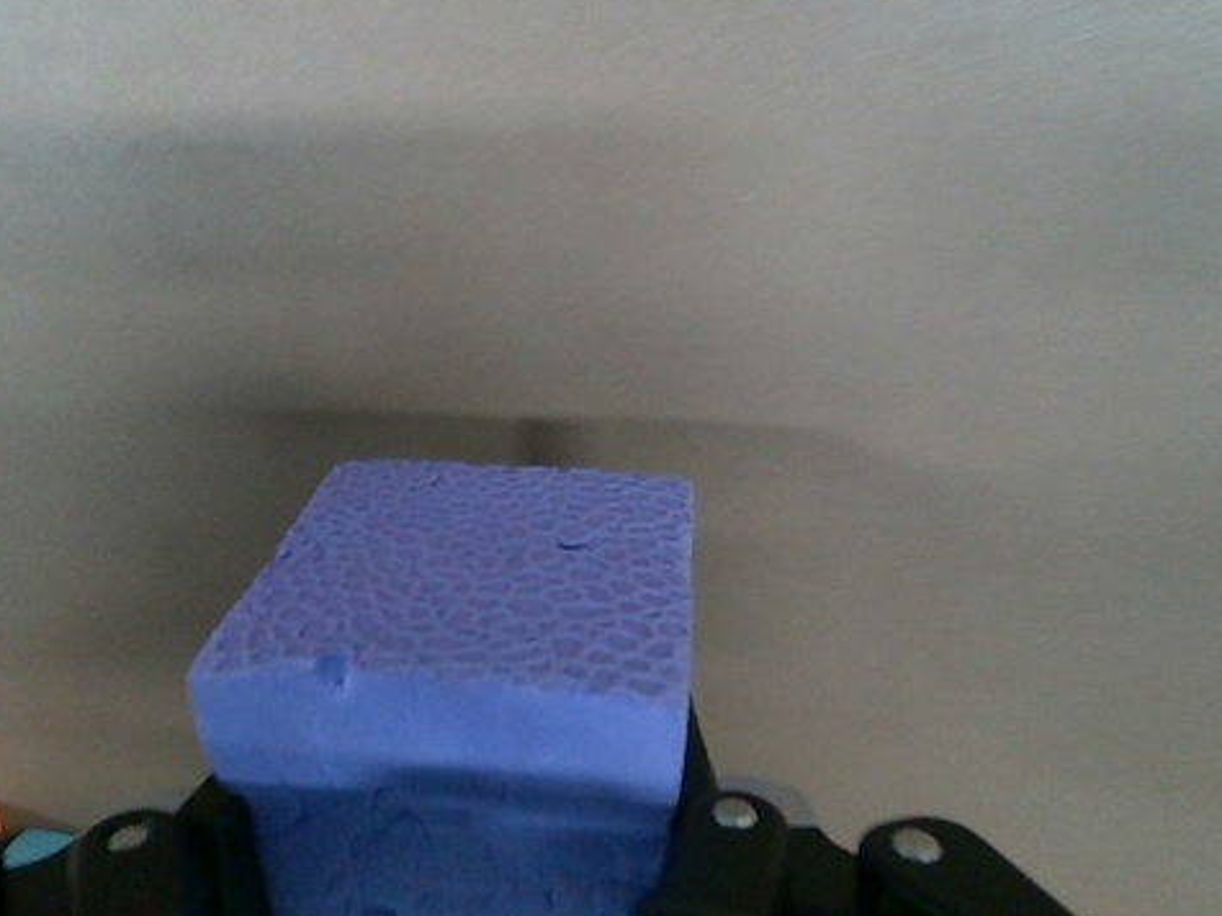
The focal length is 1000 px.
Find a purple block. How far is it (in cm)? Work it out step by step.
Pixel: (443, 693)
Edge pixels: (196, 715), (685, 715)
Apparent size = 685 − 196 = 489 px
True size ≈ 5.4 cm
Distance from the camera = focal length × true size ÷ apparent size = 1000 × 5.4 ÷ 489 = 11.0 cm
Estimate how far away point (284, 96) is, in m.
0.199
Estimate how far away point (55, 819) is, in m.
0.264
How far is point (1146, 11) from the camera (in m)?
0.172
